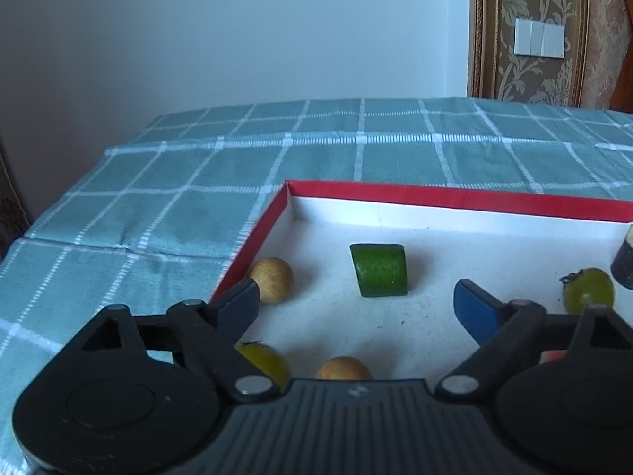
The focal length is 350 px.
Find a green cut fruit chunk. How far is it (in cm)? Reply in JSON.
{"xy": [379, 264], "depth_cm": 19.6}
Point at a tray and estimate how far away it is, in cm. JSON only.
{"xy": [515, 242], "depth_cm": 24.6}
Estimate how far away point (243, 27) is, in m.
0.654
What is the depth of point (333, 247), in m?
0.251
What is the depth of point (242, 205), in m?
0.309
